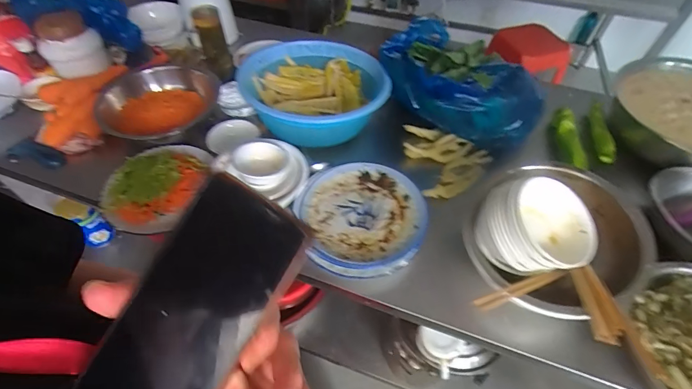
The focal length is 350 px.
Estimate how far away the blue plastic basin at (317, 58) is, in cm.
87.3
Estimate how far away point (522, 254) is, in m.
0.521
